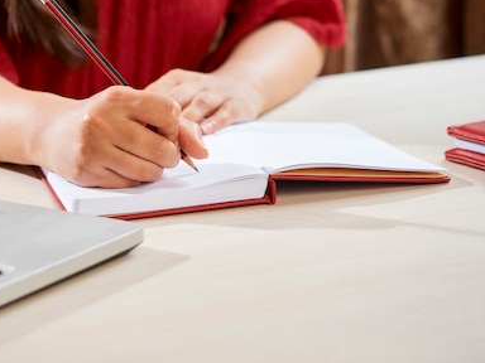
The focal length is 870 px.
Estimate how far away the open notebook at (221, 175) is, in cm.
75.3
